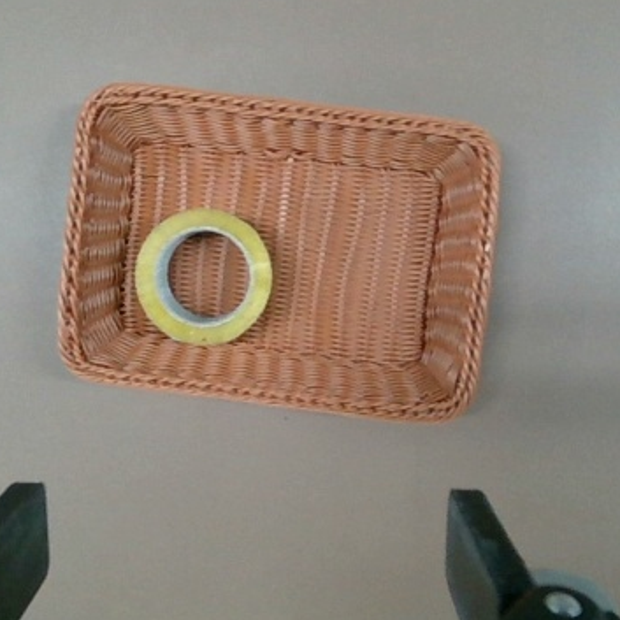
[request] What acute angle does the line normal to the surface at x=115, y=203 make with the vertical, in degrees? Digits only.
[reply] 66
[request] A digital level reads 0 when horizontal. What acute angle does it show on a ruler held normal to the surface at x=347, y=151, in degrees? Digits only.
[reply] 24
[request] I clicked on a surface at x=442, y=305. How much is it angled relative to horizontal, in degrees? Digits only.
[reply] 65
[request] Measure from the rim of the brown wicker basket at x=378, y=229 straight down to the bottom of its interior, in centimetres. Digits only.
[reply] 6.0
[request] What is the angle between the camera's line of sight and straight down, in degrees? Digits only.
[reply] 5
